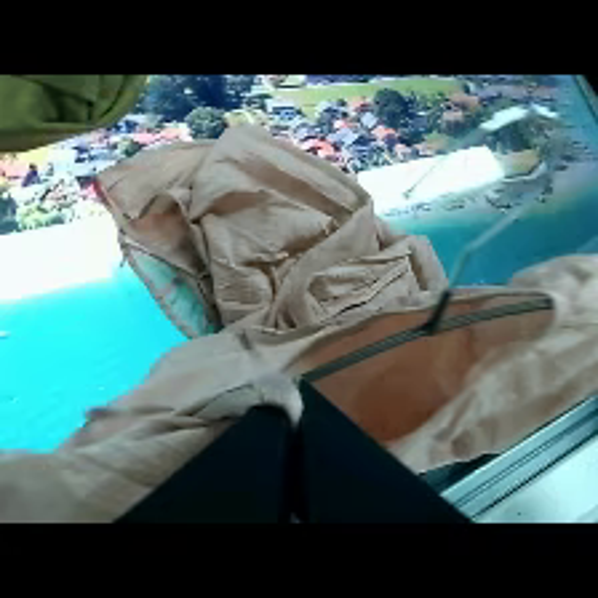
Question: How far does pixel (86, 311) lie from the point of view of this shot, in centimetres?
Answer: About 53.3 centimetres

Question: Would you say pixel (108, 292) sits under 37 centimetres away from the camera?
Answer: No

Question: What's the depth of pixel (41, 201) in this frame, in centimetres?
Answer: About 53.9 centimetres

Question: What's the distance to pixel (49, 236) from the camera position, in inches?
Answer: About 21.0 inches

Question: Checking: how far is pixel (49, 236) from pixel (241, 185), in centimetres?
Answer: About 18.6 centimetres

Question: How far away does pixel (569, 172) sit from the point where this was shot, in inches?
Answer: About 34.6 inches

